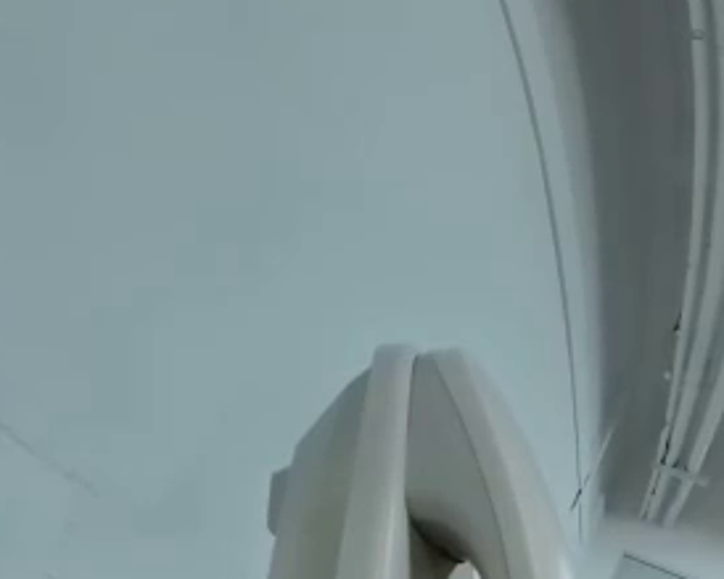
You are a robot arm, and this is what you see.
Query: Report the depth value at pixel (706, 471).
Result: About 2.493 m
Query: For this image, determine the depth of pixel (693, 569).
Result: About 1.937 m
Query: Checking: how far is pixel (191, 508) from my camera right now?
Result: About 0.436 m
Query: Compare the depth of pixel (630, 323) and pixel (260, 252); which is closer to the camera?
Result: Pixel (260, 252)
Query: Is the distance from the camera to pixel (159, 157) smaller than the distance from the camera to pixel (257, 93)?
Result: Yep
